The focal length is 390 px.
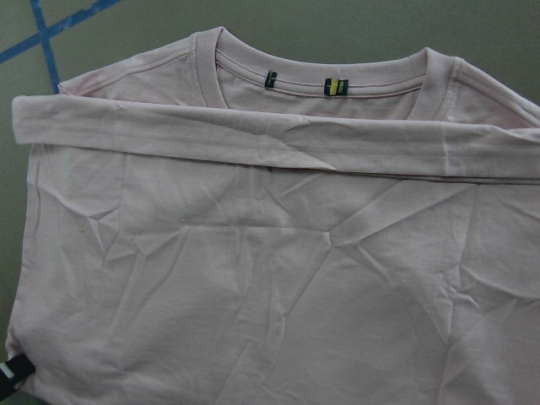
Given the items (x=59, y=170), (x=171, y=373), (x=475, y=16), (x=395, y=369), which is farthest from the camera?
(x=59, y=170)

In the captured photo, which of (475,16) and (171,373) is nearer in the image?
(475,16)

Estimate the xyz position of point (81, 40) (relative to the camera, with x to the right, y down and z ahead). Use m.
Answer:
(-0.168, -0.142, 0.344)

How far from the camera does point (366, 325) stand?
285mm

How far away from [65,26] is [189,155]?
171 millimetres

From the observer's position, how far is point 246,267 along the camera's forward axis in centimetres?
31.0

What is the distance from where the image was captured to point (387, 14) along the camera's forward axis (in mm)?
272

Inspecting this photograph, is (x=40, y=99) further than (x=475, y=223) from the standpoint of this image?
Yes

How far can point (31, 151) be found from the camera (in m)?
0.365

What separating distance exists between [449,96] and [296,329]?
0.201m

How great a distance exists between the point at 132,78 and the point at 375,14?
0.661 feet

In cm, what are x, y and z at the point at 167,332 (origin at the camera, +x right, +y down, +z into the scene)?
(-8.8, 11.2, 33.3)

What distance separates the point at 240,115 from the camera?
30.4cm

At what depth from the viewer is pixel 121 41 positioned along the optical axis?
0.332 meters

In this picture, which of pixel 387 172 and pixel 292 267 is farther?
pixel 292 267

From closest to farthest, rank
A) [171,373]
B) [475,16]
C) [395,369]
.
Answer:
1. [475,16]
2. [395,369]
3. [171,373]

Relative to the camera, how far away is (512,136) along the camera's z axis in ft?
0.825

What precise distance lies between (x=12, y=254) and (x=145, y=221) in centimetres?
15.3

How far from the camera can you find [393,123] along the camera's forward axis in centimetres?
27.3

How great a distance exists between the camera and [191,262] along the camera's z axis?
12.72 inches

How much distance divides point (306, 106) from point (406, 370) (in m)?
0.205

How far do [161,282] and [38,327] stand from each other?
141mm

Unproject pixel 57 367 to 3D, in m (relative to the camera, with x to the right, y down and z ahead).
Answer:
(-0.197, 0.154, 0.360)
